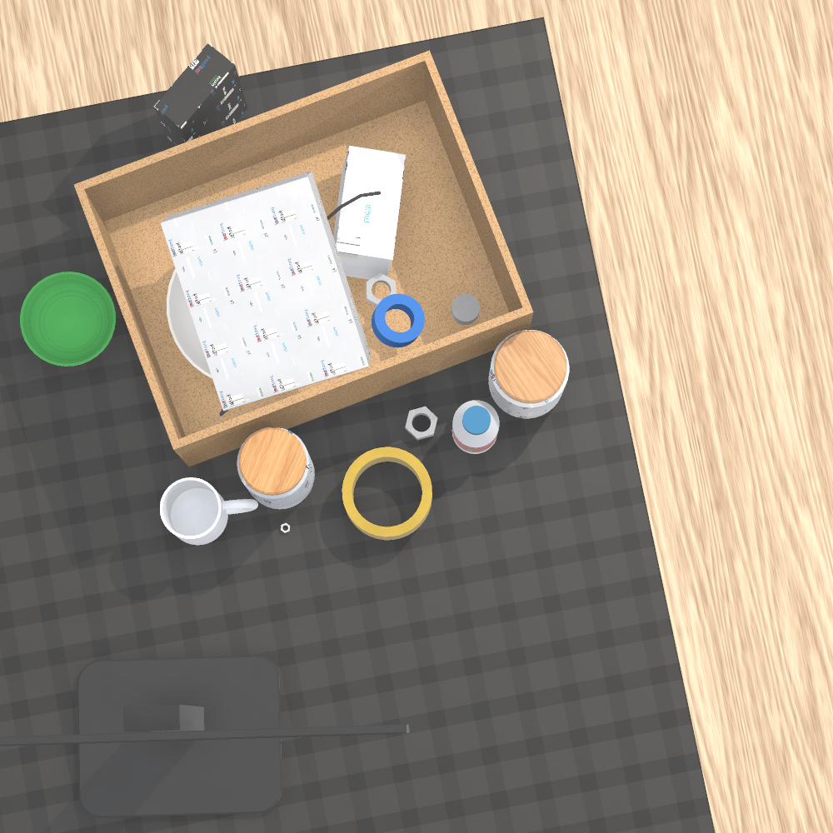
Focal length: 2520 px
The distance from the camera to the bottle at pixel (475, 426) is 2.67 m.
The camera is separated from the box at pixel (202, 98) by 2.64 m.
The range from the camera to the mug at pixel (198, 511) is 2.77 m.
Looking through the camera, the point at (622, 357) is about 3.70 m away.
